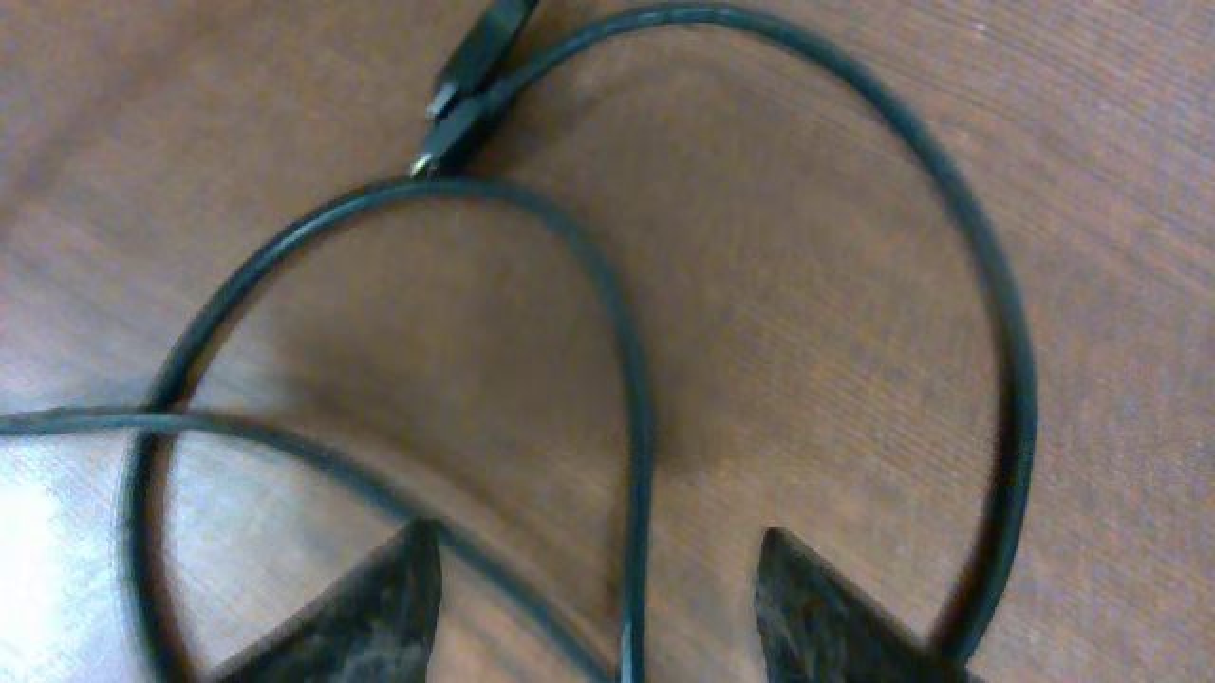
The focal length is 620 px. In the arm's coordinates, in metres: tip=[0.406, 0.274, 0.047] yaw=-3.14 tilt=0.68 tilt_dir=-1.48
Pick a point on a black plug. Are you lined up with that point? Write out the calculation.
Black plug: at (483, 48)
Spot straight below the gripper: (619, 541)
Offset right in the picture: about -0.036 m
Offset up in the picture: about 0.127 m
Picture right, in the arm's axes = (cos(yaw), sin(yaw)) = (cos(-3.14), sin(-3.14)) = (-1.000, -0.002)
Picture up, in the arm's axes = (-sin(yaw), cos(yaw)) = (0.002, -1.000)
Move = offset right * picture right + offset up * picture up = -0.036 * (-1.000, -0.002) + 0.127 * (0.002, -1.000) = (0.036, -0.127) m
New position = tip + move = (0.406, 0.274) + (0.036, -0.127) = (0.442, 0.147) m
Length of the move = sqrt(0.036^2 + (-0.127)^2) = 0.132 m
Lined up (within 0.02 m)? 0.132 >= 0.02, so no
